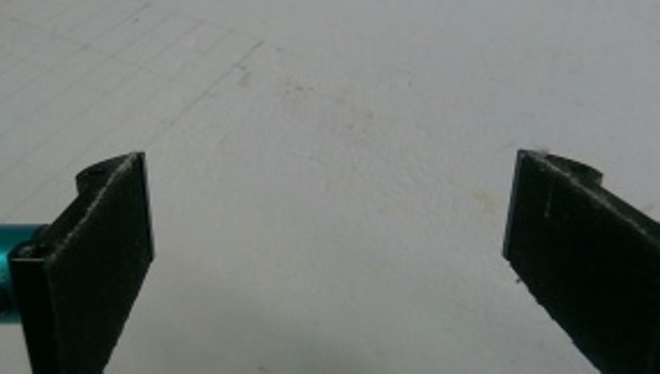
Question: Tell me: the surface at [647, 340] or the surface at [195, 72], which is nearer the camera?
Answer: the surface at [647, 340]

Question: Does the surface at [432, 333] lie farther from the camera than the mat at [342, 61]?
Answer: no

Question: Pick the farther one: the surface at [211, 195] or the surface at [575, 45].
Answer: the surface at [575, 45]

Question: Less than 80 millimetres from the camera: is that where the surface at [522, 354] is?
Answer: no

